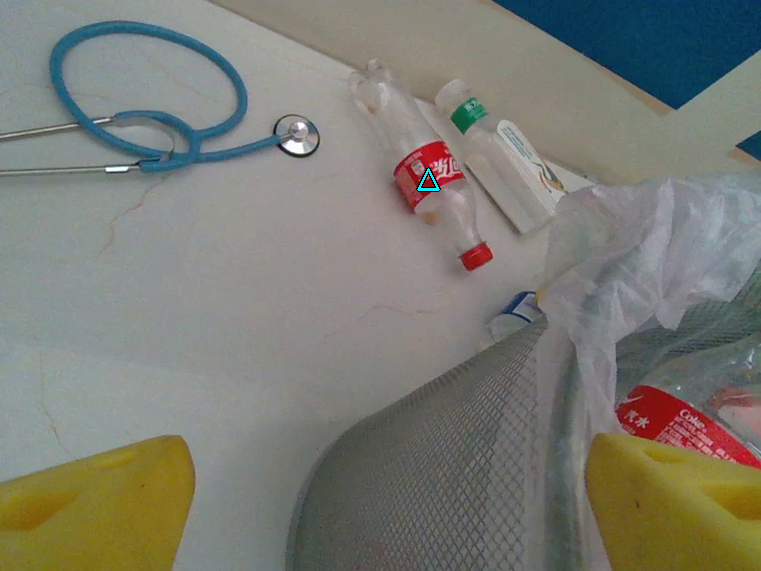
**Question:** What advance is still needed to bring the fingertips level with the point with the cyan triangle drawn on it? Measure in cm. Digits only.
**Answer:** 39.0

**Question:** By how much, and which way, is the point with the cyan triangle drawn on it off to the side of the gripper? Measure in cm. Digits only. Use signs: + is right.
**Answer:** +4.2

